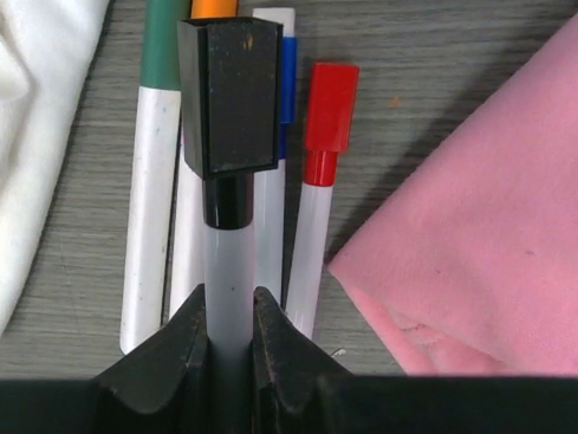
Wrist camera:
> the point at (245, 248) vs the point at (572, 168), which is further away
the point at (572, 168)
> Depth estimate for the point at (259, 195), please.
approx. 14.4 cm
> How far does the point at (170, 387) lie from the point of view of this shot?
approx. 7.5 cm
